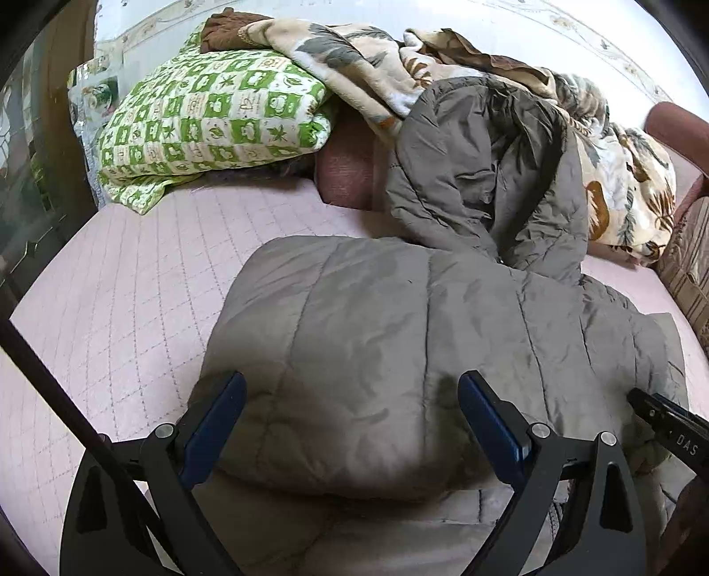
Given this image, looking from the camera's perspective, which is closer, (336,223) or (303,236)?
(303,236)

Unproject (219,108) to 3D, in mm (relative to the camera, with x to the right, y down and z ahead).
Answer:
(-180, -251, 270)

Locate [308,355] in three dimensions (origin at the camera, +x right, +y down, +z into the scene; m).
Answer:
(-0.023, 0.031, 0.136)

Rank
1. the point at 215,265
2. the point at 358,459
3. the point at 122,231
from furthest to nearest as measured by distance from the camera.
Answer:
the point at 122,231 > the point at 215,265 > the point at 358,459

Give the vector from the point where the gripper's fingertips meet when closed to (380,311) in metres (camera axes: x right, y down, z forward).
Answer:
(0.016, -0.026, 0.022)

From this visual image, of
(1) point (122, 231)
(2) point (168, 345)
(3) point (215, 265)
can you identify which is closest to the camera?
(2) point (168, 345)

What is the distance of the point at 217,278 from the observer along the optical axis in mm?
269

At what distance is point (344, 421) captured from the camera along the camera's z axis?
11.1 centimetres

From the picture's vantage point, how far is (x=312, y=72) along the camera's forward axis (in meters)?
0.271

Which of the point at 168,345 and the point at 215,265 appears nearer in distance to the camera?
the point at 168,345

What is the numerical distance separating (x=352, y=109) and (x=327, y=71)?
81mm

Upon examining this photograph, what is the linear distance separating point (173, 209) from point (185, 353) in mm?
293

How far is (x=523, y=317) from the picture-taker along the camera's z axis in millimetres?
158

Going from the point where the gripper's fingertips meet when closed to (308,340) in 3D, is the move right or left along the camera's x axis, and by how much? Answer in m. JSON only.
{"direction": "left", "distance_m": 0.023}

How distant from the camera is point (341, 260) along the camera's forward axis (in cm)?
18.6

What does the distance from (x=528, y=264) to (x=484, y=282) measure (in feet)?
0.417

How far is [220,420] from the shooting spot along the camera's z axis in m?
0.084

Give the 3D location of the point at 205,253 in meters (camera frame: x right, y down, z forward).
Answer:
(-0.179, -0.051, 0.296)

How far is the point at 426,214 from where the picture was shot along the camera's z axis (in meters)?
0.274

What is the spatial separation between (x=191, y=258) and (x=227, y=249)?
0.158 ft

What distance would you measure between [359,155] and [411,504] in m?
0.424

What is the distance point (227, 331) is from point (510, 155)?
375 millimetres

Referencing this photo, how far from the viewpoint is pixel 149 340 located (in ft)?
0.661

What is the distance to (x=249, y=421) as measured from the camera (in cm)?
11.6

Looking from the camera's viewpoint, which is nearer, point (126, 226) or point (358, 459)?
point (358, 459)

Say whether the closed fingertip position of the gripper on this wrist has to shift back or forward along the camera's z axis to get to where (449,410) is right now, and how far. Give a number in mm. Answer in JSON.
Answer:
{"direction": "back", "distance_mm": 21}

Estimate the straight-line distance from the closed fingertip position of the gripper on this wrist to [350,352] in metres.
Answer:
0.008
